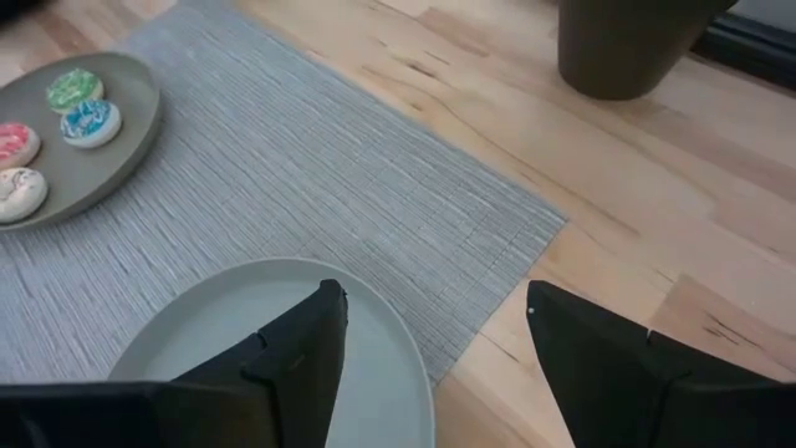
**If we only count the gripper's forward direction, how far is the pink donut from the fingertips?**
258 mm

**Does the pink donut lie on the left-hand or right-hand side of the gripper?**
left

